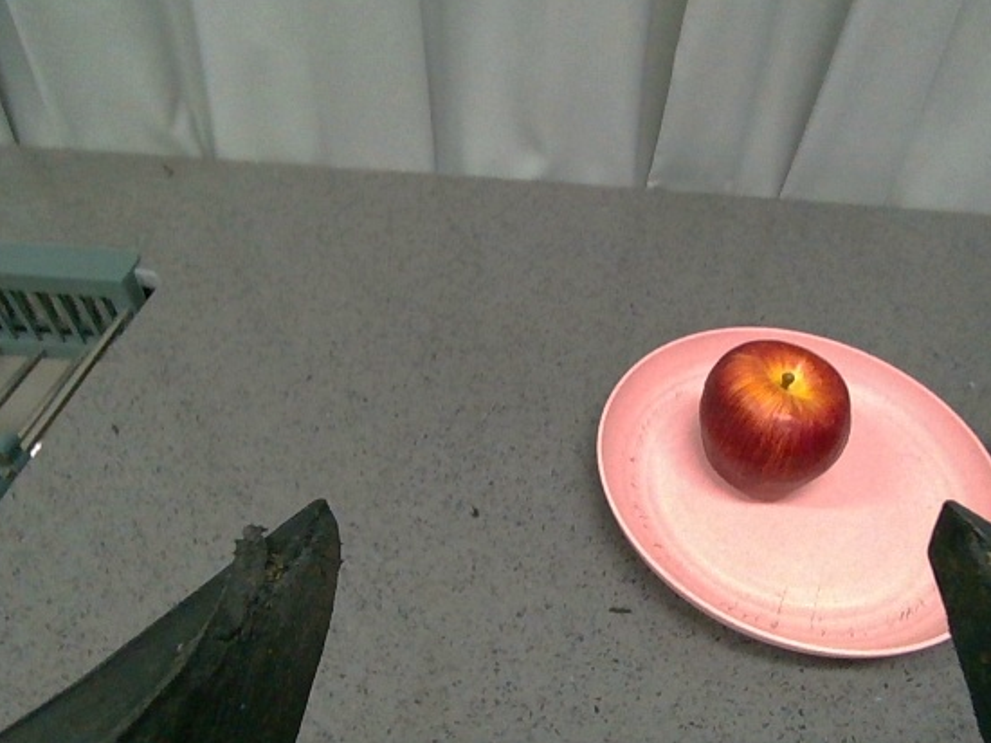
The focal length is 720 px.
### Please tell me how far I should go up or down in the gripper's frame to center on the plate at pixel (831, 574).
down 0.202 meters

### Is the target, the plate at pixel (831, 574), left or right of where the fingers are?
right

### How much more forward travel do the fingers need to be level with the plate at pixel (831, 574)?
0.199 meters

